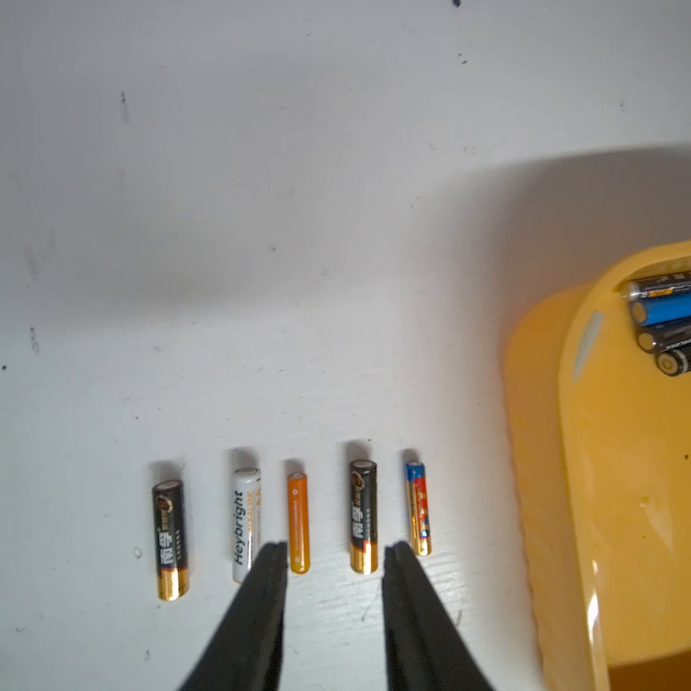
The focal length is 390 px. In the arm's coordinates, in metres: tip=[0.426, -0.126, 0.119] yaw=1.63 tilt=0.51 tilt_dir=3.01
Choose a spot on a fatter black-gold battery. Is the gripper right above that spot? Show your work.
Fatter black-gold battery: pixel (364, 471)
Going straight down, the gripper lands at: (317, 450)
Gap right in the image ≈ 0.023 m
Gap up in the image ≈ -0.007 m
Image right, in the arm's axes = (cos(yaw), sin(yaw)) = (cos(1.63), sin(1.63)) = (-0.059, 0.998)
Image up, in the arm's axes = (-sin(yaw), cos(yaw)) = (-0.998, -0.059)
Move = gap right × image right + gap up × image up = 0.023 × (-0.059, 0.998) + (-0.007) × (-0.998, -0.059) = (0.006, 0.023) m
Goal = tip + move = (0.426, -0.126) + (0.006, 0.023) = (0.432, -0.103) m
Distance to move = √(0.006² + 0.023²) = 0.024 m
Lined up (within 0.02 m)? 0.024 ≥ 0.02, so no
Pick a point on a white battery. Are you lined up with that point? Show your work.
White battery: pixel (246, 478)
Going straight down, the gripper lands at: (317, 450)
Gap right in the image ≈ -0.035 m
Gap up in the image ≈ -0.009 m
Image right, in the arm's axes = (cos(yaw), sin(yaw)) = (cos(1.63), sin(1.63)) = (-0.059, 0.998)
Image up, in the arm's axes = (-sin(yaw), cos(yaw)) = (-0.998, -0.059)
Move = gap right × image right + gap up × image up = -0.035 × (-0.059, 0.998) + (-0.009) × (-0.998, -0.059) = (0.011, -0.034) m
Goal = tip + move = (0.426, -0.126) + (0.011, -0.034) = (0.437, -0.160) m
Distance to move = √(0.011² + (-0.034)²) = 0.036 m
Lined up (within 0.02 m)? 0.036 ≥ 0.02, so no
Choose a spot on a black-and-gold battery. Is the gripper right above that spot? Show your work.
Black-and-gold battery: pixel (169, 490)
Going straight down, the gripper lands at: (317, 450)
Gap right in the image ≈ -0.070 m
Gap up in the image ≈ -0.014 m
Image right, in the arm's axes = (cos(yaw), sin(yaw)) = (cos(1.63), sin(1.63)) = (-0.059, 0.998)
Image up, in the arm's axes = (-sin(yaw), cos(yaw)) = (-0.998, -0.059)
Move = gap right × image right + gap up × image up = -0.070 × (-0.059, 0.998) + (-0.014) × (-0.998, -0.059) = (0.018, -0.069) m
Goal = tip + move = (0.426, -0.126) + (0.018, -0.069) = (0.444, -0.195) m
Distance to move = √(0.018² + (-0.069)²) = 0.071 m
Lined up (within 0.02 m)? 0.071 ≥ 0.02, so no
